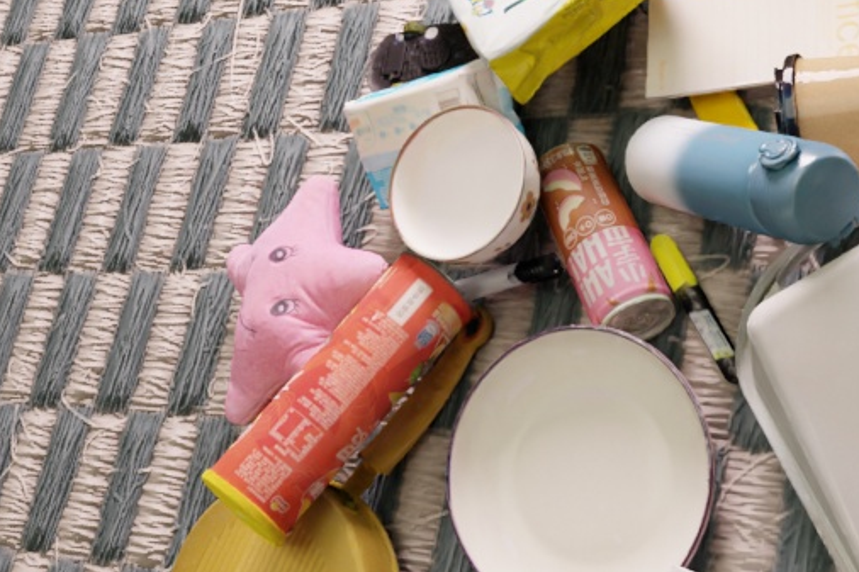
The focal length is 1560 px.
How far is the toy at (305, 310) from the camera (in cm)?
119.9
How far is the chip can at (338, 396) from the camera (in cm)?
108.5
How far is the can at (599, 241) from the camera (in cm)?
108.6
